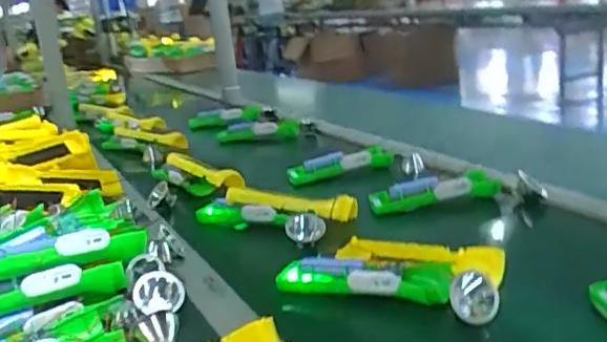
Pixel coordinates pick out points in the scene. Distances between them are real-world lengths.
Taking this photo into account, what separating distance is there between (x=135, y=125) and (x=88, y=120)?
452mm

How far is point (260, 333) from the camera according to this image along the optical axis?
514mm

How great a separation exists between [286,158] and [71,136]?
51.8 centimetres

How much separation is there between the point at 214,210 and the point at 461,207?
33.3 cm

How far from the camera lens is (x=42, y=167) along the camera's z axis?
984 mm

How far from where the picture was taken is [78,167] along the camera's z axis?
1.047 metres

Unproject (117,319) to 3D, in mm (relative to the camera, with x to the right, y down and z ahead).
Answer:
(-171, 136, 584)

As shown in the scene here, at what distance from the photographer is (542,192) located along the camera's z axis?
809 mm

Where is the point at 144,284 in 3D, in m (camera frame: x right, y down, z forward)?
(-0.152, 0.109, 0.606)

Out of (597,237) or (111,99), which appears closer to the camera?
(597,237)

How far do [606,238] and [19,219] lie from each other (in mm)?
671

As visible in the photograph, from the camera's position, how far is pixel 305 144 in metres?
1.413

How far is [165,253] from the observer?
0.687m

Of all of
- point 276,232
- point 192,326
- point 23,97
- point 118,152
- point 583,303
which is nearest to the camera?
point 583,303

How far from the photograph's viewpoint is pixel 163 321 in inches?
21.79

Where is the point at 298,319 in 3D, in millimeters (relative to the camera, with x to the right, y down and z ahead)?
(-6, 190, 814)

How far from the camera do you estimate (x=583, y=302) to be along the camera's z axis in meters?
0.562

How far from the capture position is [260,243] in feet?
2.775

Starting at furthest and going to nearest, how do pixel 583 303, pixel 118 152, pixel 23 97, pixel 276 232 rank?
pixel 23 97 → pixel 118 152 → pixel 276 232 → pixel 583 303

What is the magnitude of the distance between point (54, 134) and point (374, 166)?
0.538m

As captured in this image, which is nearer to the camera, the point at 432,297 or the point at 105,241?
the point at 432,297

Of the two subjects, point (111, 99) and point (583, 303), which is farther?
point (111, 99)

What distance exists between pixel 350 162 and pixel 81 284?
52.3 cm
